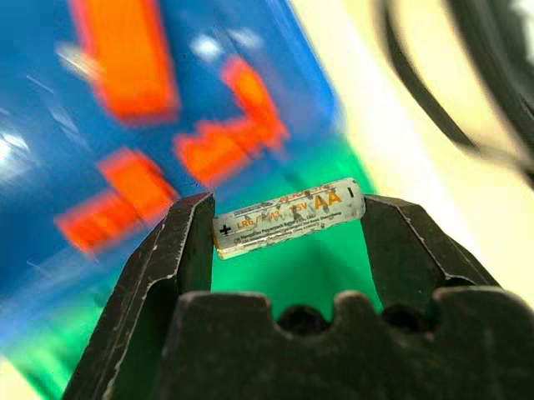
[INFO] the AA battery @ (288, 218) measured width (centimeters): 1.3
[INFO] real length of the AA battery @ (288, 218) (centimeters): 4.7
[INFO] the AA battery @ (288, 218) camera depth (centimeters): 9.8
